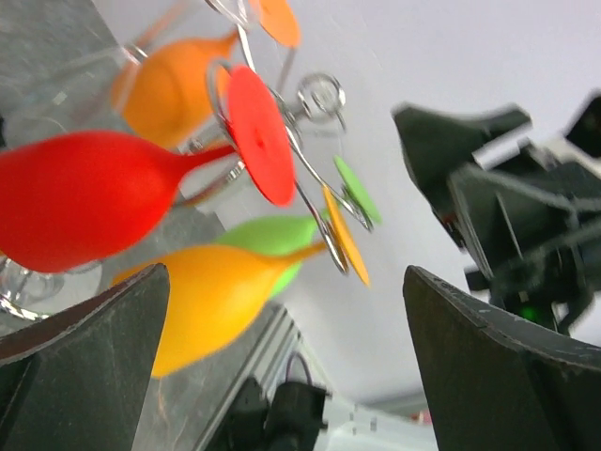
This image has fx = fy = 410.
Q1. Tell me how far into the scene the point at (513,346) sits, measured from the camera. Round it.
A1. 3 inches

Q2. what is distance of the point at (477,149) to the camera
Round it.
A2. 13 inches

Q3. From the camera, how far is the point at (172,383)? Round it.
A3. 21 inches

Q4. the camera and the point at (400,86) more than 60 inches apart? Reply YES or NO.
A4. NO

Q5. Which is farther from the spot the photo was taken from, the point at (113,395) or the point at (65,157)?
A5. the point at (65,157)

Q6. How far away from the viewer does the point at (454,402) sit? Round it.
A6. 4 inches

Q7. The point at (400,86) to the point at (513,346), how far? Round it.
A7. 25 inches

